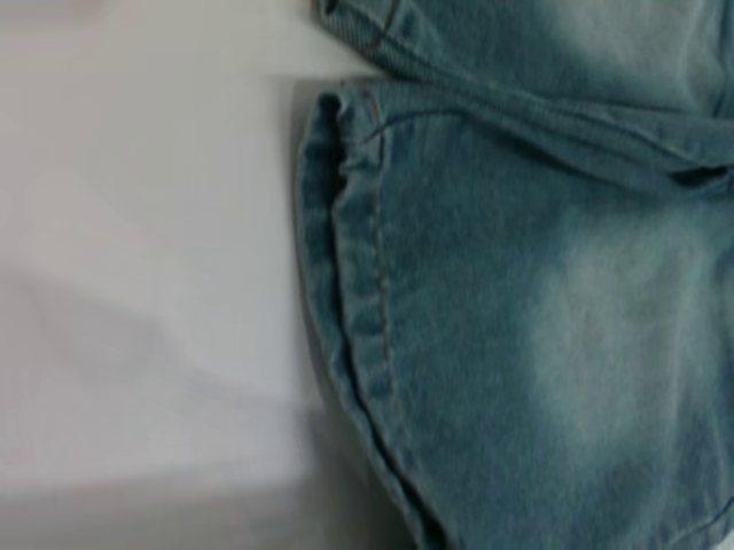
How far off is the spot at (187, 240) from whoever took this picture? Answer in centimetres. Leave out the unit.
16.1

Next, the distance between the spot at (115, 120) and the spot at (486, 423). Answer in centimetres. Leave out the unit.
14.7

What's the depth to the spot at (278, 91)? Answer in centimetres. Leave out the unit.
18.0

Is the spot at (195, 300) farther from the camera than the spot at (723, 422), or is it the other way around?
spot at (723, 422)

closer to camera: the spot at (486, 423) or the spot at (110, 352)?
spot at (110, 352)

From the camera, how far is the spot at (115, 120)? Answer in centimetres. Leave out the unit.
15.1

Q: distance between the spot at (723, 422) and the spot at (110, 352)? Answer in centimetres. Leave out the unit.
32.0

